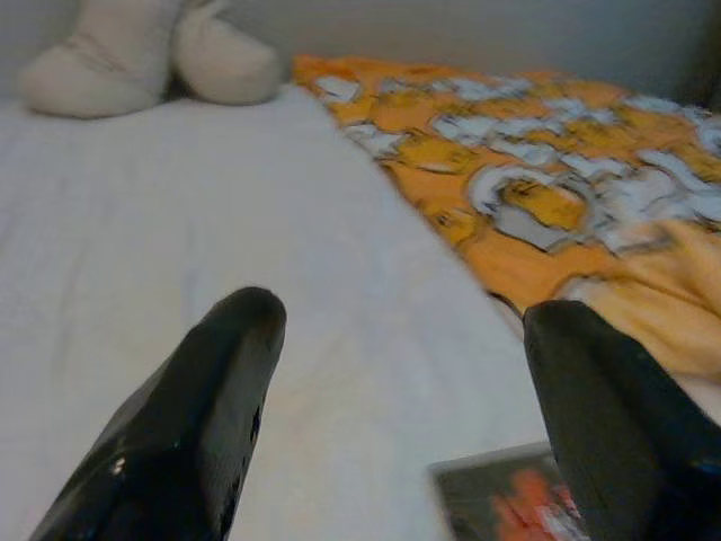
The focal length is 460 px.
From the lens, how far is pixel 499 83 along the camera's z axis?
42.74 inches

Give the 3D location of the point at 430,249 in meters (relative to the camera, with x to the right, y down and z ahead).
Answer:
(0.071, -0.023, 0.499)

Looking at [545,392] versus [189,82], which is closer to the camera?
[545,392]

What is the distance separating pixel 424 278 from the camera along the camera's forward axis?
1.486 ft

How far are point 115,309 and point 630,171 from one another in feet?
2.241

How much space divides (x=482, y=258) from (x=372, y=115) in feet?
1.548

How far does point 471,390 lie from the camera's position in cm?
34.0

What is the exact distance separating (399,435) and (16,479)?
0.232m

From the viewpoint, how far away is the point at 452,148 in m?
0.722

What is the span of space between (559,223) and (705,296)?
7.51 inches

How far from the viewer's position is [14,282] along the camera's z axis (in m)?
0.418

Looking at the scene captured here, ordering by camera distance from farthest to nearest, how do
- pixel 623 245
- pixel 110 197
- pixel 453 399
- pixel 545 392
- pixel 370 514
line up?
pixel 110 197 > pixel 623 245 > pixel 453 399 > pixel 370 514 > pixel 545 392

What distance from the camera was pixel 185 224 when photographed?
0.519m

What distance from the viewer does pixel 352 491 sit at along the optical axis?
0.889 feet

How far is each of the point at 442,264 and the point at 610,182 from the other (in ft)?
1.044

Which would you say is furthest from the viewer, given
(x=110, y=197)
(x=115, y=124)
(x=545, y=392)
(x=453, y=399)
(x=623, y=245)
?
(x=115, y=124)

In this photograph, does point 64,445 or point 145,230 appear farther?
point 145,230

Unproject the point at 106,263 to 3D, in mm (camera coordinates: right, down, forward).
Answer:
(-256, -8, 450)

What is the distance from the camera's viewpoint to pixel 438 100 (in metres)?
0.932

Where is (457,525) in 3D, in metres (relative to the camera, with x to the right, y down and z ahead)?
(0.051, 0.140, 0.250)

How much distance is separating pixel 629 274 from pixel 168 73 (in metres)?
0.875

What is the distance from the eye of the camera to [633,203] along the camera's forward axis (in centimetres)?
56.9

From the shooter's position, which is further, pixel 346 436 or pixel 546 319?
pixel 346 436
